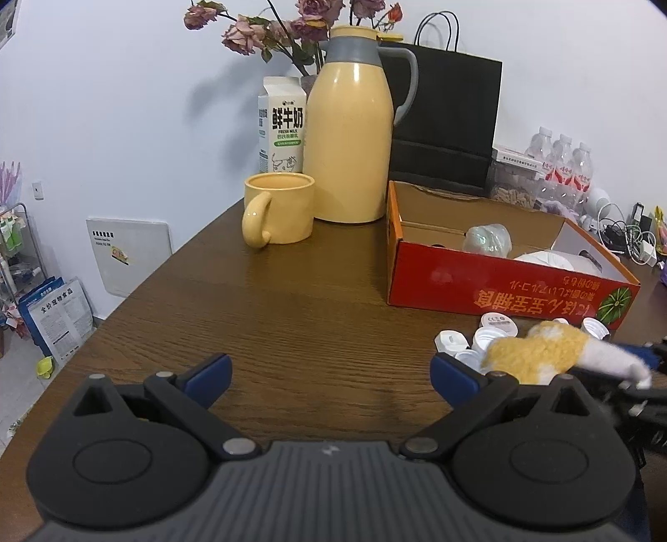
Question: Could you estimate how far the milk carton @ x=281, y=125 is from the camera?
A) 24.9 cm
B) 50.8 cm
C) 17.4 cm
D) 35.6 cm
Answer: B

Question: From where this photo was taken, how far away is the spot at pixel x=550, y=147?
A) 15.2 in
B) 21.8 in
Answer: B

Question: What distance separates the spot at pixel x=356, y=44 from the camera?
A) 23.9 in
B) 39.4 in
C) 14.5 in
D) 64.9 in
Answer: C

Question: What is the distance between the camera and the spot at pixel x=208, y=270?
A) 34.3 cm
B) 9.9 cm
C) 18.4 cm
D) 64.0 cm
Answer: A

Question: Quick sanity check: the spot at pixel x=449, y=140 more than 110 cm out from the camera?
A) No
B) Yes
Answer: A

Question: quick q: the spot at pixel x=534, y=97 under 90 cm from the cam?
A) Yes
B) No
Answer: A

